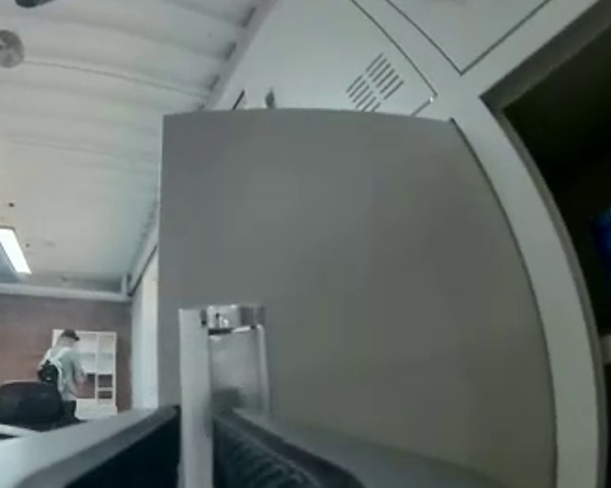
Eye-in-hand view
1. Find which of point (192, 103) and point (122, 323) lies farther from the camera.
point (122, 323)
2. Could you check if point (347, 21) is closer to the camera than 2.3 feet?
Yes
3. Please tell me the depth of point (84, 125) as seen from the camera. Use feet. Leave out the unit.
5.1
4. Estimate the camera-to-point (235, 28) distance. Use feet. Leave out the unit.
4.7
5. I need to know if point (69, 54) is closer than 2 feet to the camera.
No
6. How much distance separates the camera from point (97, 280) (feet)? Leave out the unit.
11.8
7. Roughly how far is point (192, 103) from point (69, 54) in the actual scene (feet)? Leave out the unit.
2.9
